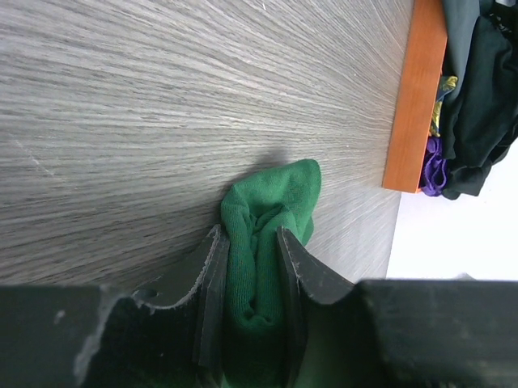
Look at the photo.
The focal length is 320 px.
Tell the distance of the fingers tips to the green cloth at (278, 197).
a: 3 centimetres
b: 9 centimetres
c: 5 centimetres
a: 3 centimetres

